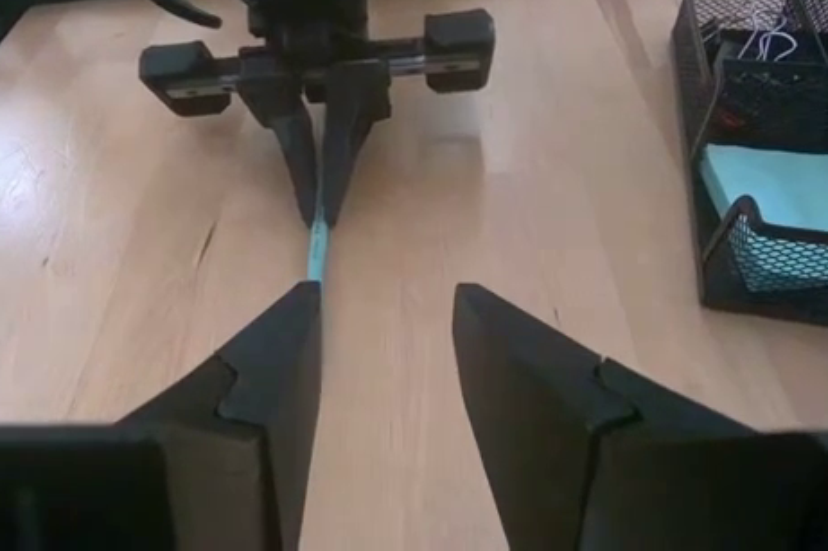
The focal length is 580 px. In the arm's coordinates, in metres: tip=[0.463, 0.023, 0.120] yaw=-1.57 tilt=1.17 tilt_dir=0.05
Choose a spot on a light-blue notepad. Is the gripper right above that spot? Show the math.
Light-blue notepad: pixel (816, 198)
Where the gripper would land: (413, 540)
Offset right in the image: about 0.184 m
Offset up in the image: about 0.120 m
Image right, in the arm's axes = (cos(yaw), sin(yaw)) = (cos(-1.57), sin(-1.57)) = (0.001, -1.000)
Image up, in the arm's axes = (-sin(yaw), cos(yaw)) = (1.000, 0.001)
Move = offset right * image right + offset up * image up = 0.184 * (0.001, -1.000) + 0.120 * (1.000, 0.001) = (0.120, -0.184) m
New position = tip + move = (0.463, 0.023) + (0.120, -0.184) = (0.583, -0.161) m
Distance to move = sqrt(0.120^2 + (-0.184)^2) = 0.220 m
Lined up (within 0.02 m)? 0.220 >= 0.02, so no
